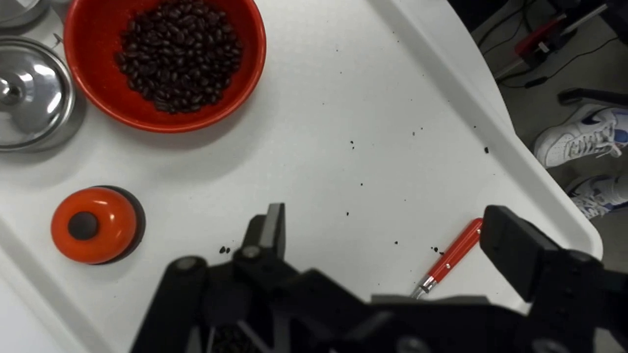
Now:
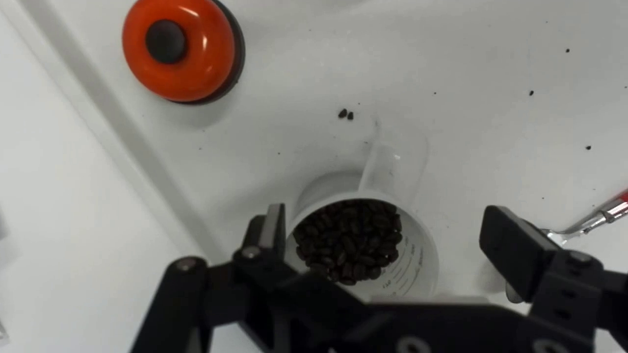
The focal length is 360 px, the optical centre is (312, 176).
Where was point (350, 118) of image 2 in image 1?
[228, 252]
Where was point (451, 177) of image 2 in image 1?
hidden
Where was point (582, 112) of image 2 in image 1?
[385, 219]
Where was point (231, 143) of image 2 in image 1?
[140, 288]
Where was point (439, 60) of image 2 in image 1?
[283, 202]
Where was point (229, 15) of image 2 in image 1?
[130, 197]
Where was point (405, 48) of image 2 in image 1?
[258, 198]
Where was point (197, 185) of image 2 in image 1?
[113, 327]
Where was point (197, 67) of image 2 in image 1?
[107, 238]
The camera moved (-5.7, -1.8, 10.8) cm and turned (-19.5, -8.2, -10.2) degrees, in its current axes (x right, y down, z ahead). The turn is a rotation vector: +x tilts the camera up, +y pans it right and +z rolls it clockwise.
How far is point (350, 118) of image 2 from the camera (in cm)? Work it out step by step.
In image 1: (228, 252)
Lens distortion: small
Corrected for the turn = (228, 252) rotated by (19.5, 8.2, 10.2) degrees = (281, 117)
Shift in x = 281 − 350 = -69 px
Pixels from centre = 281 − 312 = -31 px
Depth = (focal length × move right − pixels from centre × move ahead) ÷ shift = (360 × (-5.7) − (-31) × 10.8) ÷ (-69) = (-2052 − (-334.8)) ÷ (-69) = -1717.2 ÷ (-69) = 24.9 cm
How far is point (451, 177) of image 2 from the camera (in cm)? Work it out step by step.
In image 1: hidden, so can't triangulate
Depth by eye ≈ 26.0 cm
